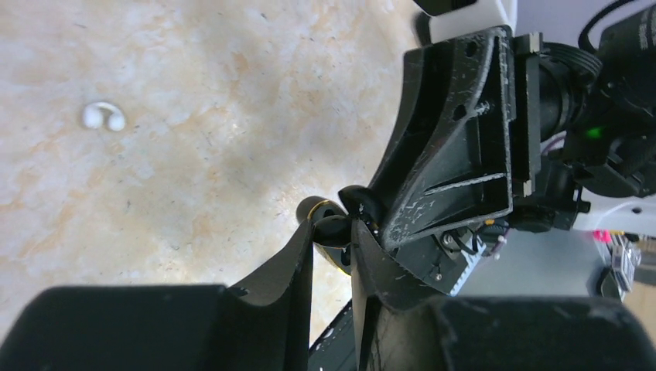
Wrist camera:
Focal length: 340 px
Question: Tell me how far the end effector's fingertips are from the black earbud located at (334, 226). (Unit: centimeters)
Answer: 0.2 cm.

